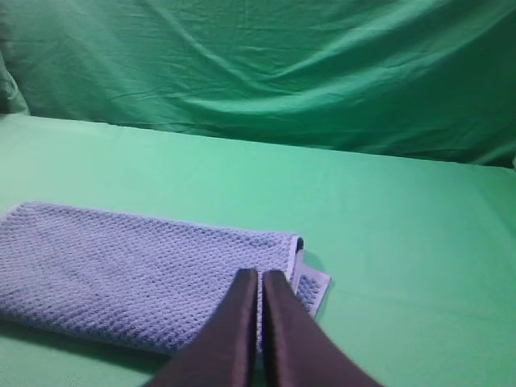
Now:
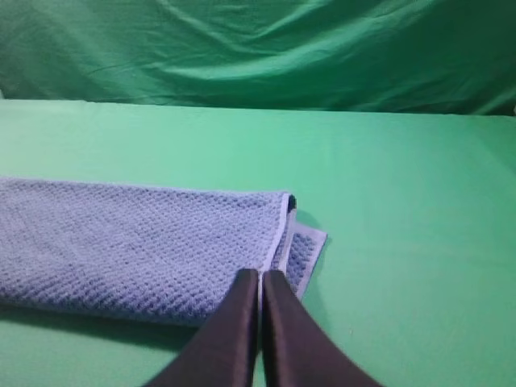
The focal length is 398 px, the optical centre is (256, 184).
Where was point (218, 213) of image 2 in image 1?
[232, 250]
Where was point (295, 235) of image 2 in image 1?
[301, 277]
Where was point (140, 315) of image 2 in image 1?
[159, 348]
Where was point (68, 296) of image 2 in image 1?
[95, 325]
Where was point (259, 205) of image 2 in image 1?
[269, 245]
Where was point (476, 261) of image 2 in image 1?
[466, 315]
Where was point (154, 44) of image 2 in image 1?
[177, 76]
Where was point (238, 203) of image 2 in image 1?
[250, 242]
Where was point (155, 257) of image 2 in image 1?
[173, 292]
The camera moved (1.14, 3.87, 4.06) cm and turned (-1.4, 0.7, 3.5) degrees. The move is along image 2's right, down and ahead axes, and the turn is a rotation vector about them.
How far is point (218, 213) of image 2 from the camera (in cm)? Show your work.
In image 1: (232, 250)
Lens distortion: small
Without the rotation = (232, 250) rotated by (1.4, -0.7, -3.5) degrees = (231, 242)
Parallax in y = 242 - 213 = 29 px
Pixels from centre = 242 - 184 = 58 px
Depth = (focal length × move down - pixels from centre × move ahead) / parallax = (398 × 3.87 - 58 × 4.06) / 29 = (1540.26 - 235.48) / 29 = 1304.78 / 29 = 45.0 cm
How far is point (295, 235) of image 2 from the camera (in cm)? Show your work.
In image 1: (301, 277)
Lens distortion: small
Without the rotation = (301, 277) rotated by (1.4, -0.7, -3.5) degrees = (301, 264)
Parallax in y = 264 - 235 = 29 px
Pixels from centre = 264 - 184 = 80 px
Depth = (focal length × move down - pixels from centre × move ahead) / parallax = (398 × 3.87 - 80 × 4.06) / 29 = (1540.26 - 324.8) / 29 = 1215.46 / 29 = 41.9 cm
